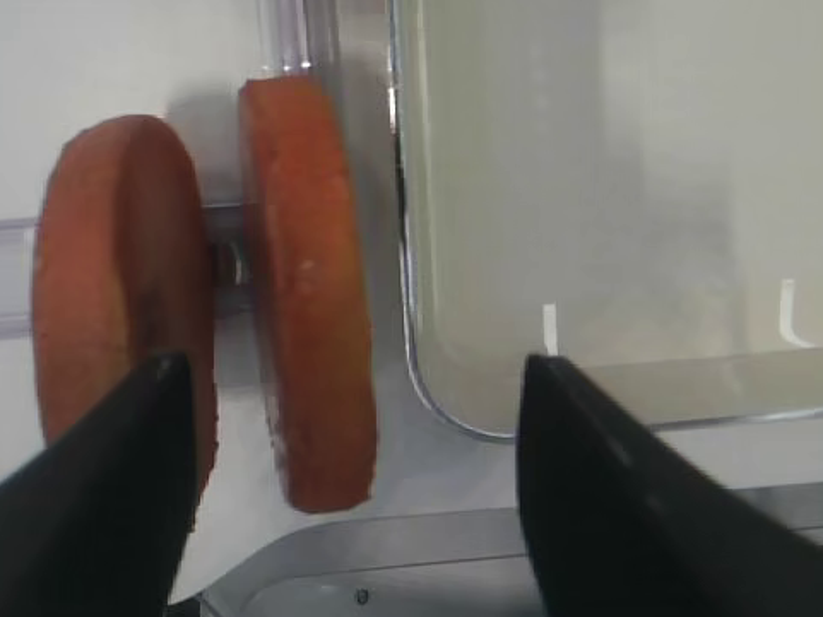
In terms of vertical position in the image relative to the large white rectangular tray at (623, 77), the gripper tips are further down.
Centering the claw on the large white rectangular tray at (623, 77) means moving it 7.8 cm right and 1.4 cm up.
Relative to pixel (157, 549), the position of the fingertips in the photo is higher.
